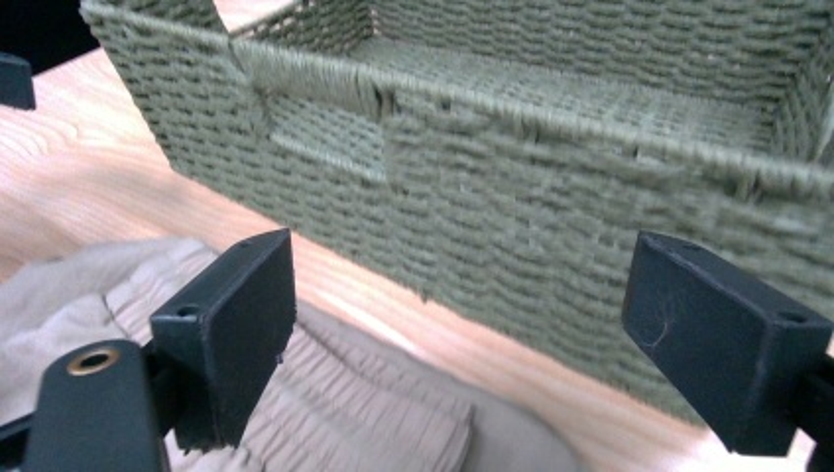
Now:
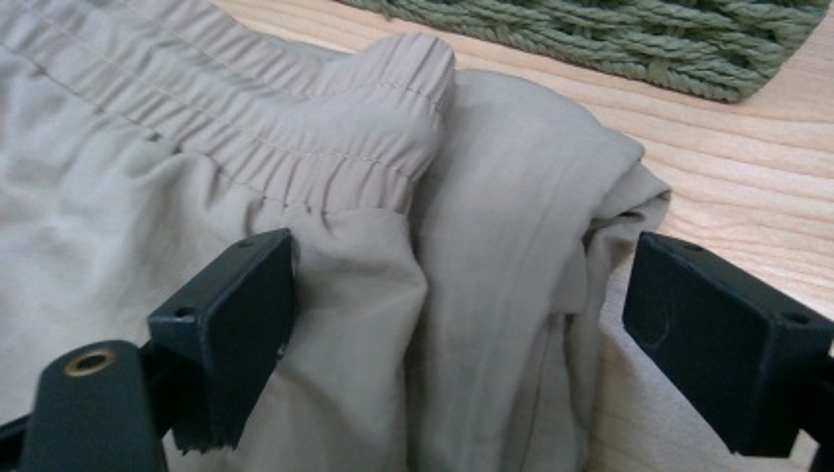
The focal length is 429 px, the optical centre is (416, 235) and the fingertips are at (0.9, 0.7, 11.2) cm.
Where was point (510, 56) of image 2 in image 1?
[520, 353]
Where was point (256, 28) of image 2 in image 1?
[320, 298]
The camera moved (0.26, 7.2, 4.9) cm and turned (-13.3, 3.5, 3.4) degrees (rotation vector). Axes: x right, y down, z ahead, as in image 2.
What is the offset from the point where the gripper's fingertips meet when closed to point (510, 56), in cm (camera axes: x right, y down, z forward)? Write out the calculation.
Match in image 1: (520, 353)
Lens distortion: small
Without the rotation = (520, 353) rotated by (13.3, -3.5, -3.4) degrees = (493, 245)
Disparity in y = 245 - 56 = 189 px
Pixels from centre = 245 - 235 = 10 px
Depth = (focal length × move down - pixels from centre × move ahead) / disparity = (429 × 7.2 - 10 × 4.9) / 189 = (3088.8 - 49) / 189 = 3039.8 / 189 = 16.1 cm
Right of the camera = (x - centre x) × depth / focal length = (510 - 416) × 16.1 / 429 = 3.5 cm
Down from the camera = (y - centre y) × depth / focal length = (56 - 235) × 16.1 / 429 = -6.7 cm
Offset = (right, down, depth) - fingertips = (3.5, -6.7, 16.1) - (0.9, 0.7, 11.2) = (2.6, -7.4, 4.9) cm
Would closing now pinch that exact spot? no
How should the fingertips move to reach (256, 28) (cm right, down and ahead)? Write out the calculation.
Match in image 1: (320, 298)
Lens distortion: small
Without the rotation = (320, 298) rotated by (13.3, -3.5, -3.4) degrees = (294, 205)
Disparity in y = 205 - 28 = 177 px
Pixels from centre = 205 - 235 = -30 px
Depth = (focal length × move down - pixels from centre × move ahead) / disparity = (429 × 7.2 - (-30) × 4.9) / 177 = (3088.8 - (-147)) / 177 = 3235.8 / 177 = 18.3 cm
Right of the camera = (x - centre x) × depth / focal length = (256 - 416) × 18.3 / 429 = -6.8 cm
Down from the camera = (y - centre y) × depth / focal length = (28 - 235) × 18.3 / 429 = -8.8 cm
Offset = (right, down, depth) - fingertips = (-6.8, -8.8, 18.3) - (0.9, 0.7, 11.2) = (-7.7, -9.5, 7.1) cm
Would closing now pinch that exact spot? no
